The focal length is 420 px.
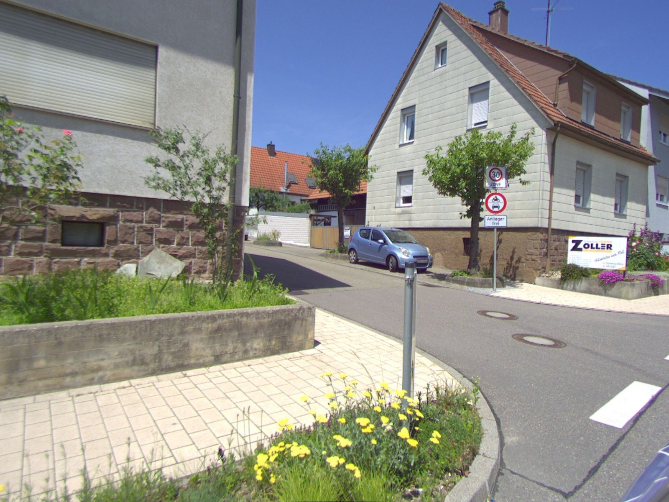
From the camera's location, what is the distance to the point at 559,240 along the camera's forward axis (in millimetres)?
13764

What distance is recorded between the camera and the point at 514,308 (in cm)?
869

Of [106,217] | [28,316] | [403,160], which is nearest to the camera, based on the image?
[28,316]

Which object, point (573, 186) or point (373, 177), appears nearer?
point (573, 186)

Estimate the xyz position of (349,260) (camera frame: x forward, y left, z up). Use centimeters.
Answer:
(1685, -62, -39)

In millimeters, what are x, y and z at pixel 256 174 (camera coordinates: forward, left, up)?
(42292, 7972, 7524)

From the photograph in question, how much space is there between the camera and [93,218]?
611 cm

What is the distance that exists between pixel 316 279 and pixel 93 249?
19.1 feet

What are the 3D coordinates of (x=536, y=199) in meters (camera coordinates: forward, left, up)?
(13.28, -6.51, 1.59)

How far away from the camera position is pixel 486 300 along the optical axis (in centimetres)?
946

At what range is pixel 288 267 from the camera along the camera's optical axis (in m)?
13.1

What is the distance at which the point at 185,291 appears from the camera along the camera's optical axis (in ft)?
18.1

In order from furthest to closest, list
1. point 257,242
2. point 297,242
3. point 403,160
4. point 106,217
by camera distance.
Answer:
point 297,242 > point 257,242 > point 403,160 > point 106,217

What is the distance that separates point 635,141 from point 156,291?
765 inches

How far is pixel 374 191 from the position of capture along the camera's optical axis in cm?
1985

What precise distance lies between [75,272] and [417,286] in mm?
7837

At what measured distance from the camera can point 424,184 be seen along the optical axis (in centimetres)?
1723

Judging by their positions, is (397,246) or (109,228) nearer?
(109,228)

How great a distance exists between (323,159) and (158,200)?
1103cm

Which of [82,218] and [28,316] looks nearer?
[28,316]

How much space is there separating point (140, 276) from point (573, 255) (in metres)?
12.3

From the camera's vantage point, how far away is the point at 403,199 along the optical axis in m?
21.3

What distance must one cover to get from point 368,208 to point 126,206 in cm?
1466
